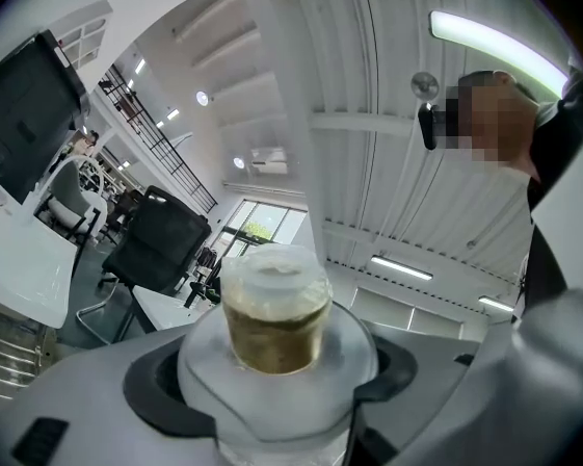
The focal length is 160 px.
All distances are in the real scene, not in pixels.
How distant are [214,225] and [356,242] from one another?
18.114ft

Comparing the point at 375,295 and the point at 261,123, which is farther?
the point at 261,123

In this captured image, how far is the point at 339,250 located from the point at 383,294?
5.697 feet

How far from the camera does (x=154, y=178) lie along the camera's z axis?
13.882ft

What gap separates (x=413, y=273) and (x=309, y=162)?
8.073ft

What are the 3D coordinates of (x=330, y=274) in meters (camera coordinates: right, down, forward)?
(1.103, 1.126, 4.225)

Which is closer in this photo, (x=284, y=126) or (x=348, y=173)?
(x=348, y=173)

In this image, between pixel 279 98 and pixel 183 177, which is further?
pixel 183 177

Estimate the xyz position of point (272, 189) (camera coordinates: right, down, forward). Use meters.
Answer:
(-0.703, -1.667, 5.925)

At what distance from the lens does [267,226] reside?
5969 mm

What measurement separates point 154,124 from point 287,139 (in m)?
4.564

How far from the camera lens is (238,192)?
6.940 m

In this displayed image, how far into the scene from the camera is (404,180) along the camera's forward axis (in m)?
1.610

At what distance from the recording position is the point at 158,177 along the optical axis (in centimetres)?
422.7

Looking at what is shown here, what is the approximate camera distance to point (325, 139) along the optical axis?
170.3cm

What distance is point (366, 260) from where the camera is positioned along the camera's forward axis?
3469mm

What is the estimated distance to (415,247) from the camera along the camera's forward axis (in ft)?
7.618
